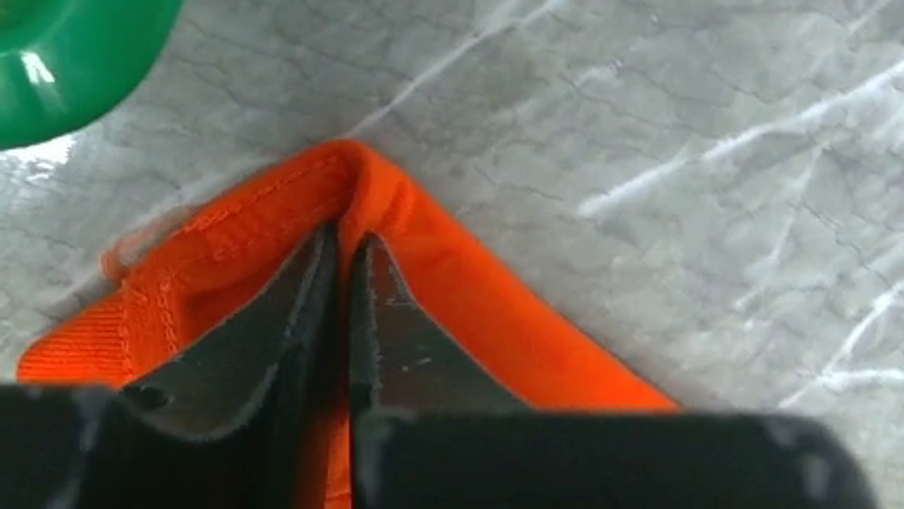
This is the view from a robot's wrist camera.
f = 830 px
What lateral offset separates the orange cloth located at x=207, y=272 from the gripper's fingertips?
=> 25 mm left
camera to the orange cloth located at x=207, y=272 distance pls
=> ~149 mm
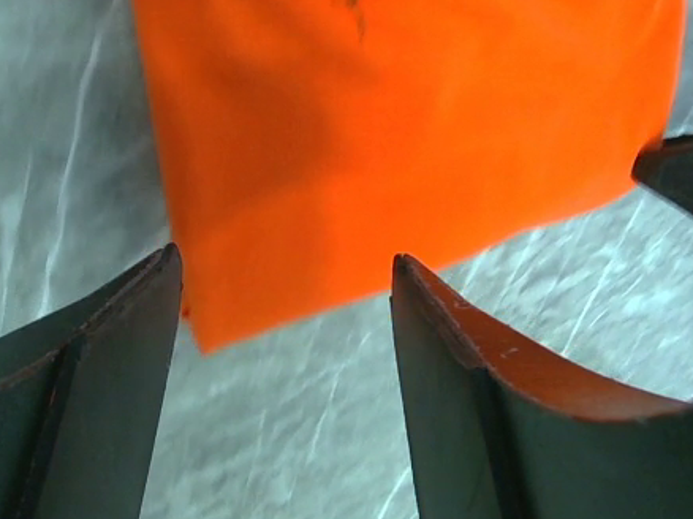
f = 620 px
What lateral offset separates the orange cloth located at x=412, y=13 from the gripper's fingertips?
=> 36 mm right
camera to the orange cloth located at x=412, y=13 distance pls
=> ~189 mm
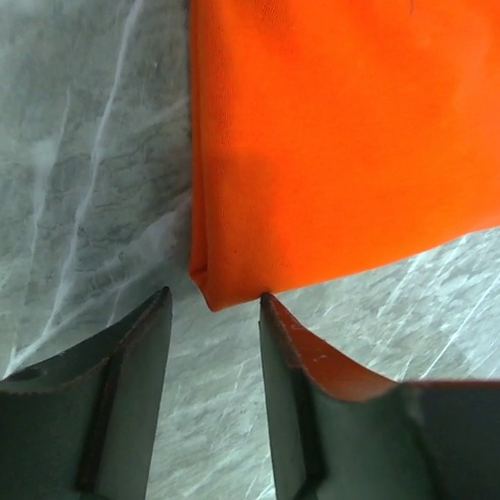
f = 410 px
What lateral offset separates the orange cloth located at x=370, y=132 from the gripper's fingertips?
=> 56 mm right
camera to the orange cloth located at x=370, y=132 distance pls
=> ~147 mm
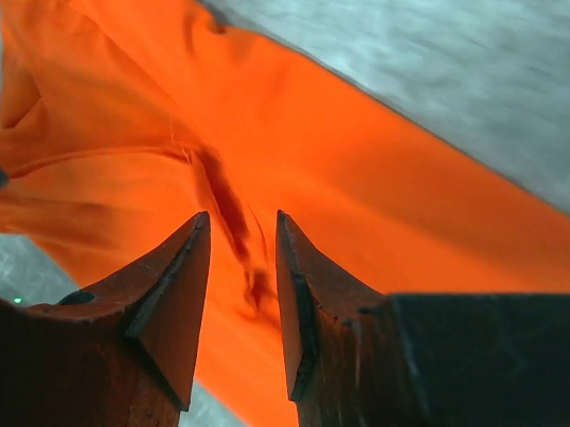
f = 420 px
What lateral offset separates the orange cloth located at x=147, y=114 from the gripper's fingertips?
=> 52 mm left
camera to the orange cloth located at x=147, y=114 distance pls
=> ~218 mm
